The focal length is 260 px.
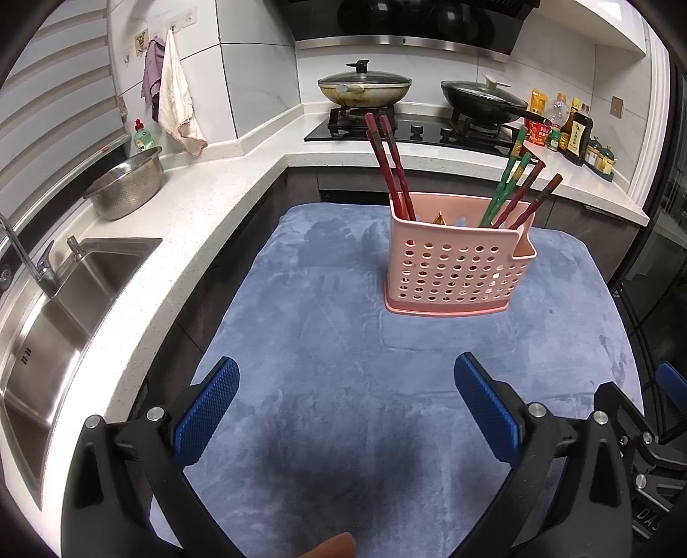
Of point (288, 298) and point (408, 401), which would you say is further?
point (288, 298)

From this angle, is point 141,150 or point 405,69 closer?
point 141,150

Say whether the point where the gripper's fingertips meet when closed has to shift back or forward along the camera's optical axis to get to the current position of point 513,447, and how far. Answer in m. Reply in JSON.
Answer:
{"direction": "back", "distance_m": 0.080}

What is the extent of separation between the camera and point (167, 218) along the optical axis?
462mm

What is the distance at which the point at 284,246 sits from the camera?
1.486 feet

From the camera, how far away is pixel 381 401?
0.27 meters

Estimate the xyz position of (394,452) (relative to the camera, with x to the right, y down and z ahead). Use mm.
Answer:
(52, 180, 227)

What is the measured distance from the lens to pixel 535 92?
71.6 centimetres

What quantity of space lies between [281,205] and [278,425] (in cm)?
57.8

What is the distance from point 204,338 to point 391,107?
0.91 m

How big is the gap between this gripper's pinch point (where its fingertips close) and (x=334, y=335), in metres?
0.20

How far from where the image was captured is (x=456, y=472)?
20.2 centimetres

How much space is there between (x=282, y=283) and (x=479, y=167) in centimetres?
55.8

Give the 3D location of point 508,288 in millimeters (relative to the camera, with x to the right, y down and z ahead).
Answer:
(218, 13, 304)

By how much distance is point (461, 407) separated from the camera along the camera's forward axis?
25.2cm

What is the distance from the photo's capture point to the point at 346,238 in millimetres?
459

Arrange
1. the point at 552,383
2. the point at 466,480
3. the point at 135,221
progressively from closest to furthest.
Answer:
1. the point at 466,480
2. the point at 552,383
3. the point at 135,221

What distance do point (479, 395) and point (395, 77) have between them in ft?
3.05

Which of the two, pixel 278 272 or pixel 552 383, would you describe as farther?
pixel 278 272

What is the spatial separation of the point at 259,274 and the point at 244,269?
147 mm

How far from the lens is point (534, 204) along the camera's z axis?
20.8cm

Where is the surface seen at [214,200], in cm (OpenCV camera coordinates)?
(-27.0, -16.3, 48.6)

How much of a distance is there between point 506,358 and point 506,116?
77.5 cm

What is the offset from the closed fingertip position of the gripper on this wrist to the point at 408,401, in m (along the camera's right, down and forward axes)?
(0.072, 0.102, 0.135)

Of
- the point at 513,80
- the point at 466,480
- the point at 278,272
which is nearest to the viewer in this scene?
the point at 466,480

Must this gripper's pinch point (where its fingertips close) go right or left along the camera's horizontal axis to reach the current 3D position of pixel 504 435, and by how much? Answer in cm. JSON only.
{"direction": "right", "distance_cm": 4.7}

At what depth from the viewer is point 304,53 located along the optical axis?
2.762 feet
